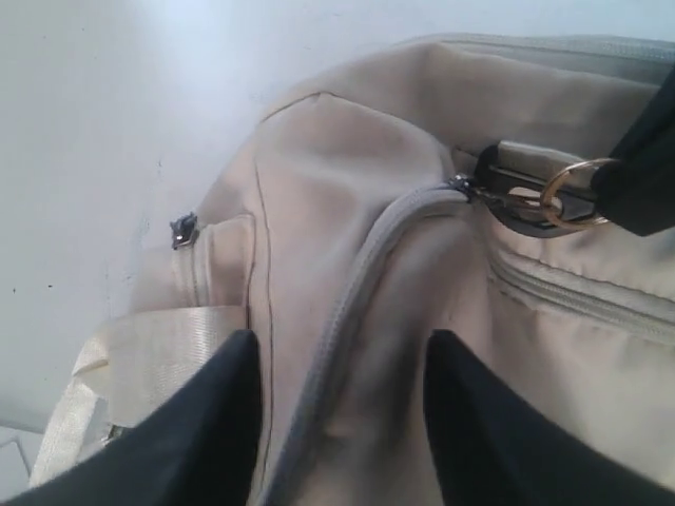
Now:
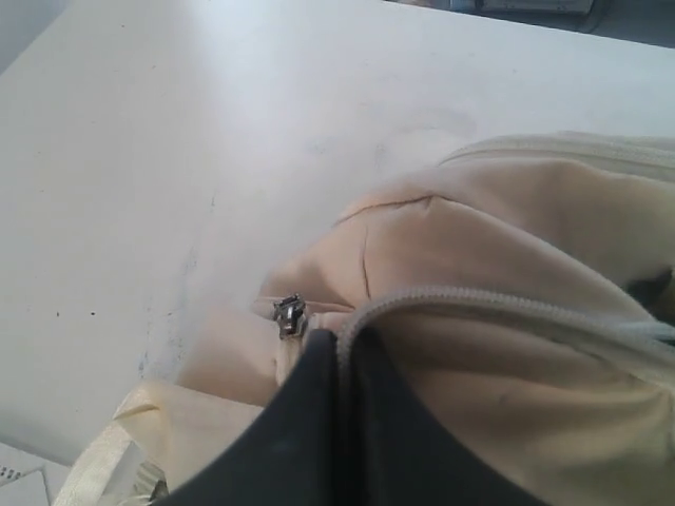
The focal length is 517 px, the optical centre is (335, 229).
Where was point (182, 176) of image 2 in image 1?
[125, 139]
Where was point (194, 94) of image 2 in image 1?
[128, 53]
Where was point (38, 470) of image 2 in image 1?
[13, 441]
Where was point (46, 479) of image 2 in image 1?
[21, 447]
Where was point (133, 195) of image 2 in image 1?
[76, 164]
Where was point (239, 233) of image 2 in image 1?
[190, 190]
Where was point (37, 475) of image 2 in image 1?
[12, 446]
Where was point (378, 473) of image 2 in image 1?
on the gripper
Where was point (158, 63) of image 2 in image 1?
[87, 25]
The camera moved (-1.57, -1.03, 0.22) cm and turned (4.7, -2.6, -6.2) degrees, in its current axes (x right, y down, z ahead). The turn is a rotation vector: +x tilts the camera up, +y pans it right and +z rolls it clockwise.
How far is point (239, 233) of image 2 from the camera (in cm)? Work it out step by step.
Same point in image 1: (190, 190)
Lens distortion: small
Without the rotation = (190, 190) rotated by (-4.7, 2.6, 6.2) degrees = (218, 219)
Shift in x = 218 - 239 = -21 px
Pixels from centre = 218 - 335 = -117 px
Depth = (focal length * move right - pixels from centre * move ahead) / shift = (517 * (-1.57) - (-117) * 0.22) / (-21) = (-811.69 - (-25.74)) / (-21) = -785.95 / (-21) = 37.4 cm
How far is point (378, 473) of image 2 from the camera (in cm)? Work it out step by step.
Same point in image 1: it moves with the camera, so can't triangulate
Depth ~ 6.5 cm
